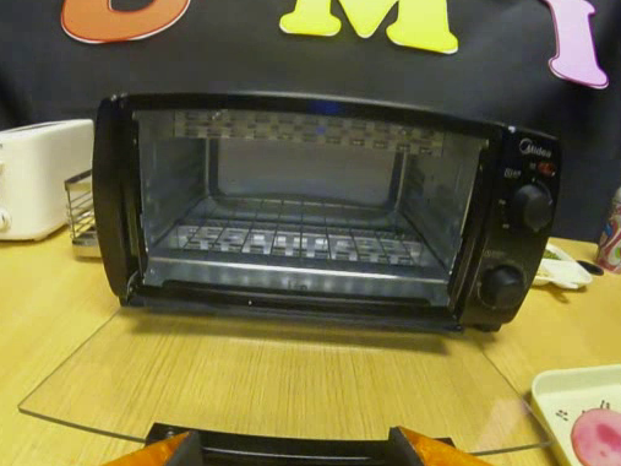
the white toaster distance from viewpoint = 36.0 centimetres
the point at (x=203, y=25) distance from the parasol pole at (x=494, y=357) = Parasol pole not visible
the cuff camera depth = Cuff not found
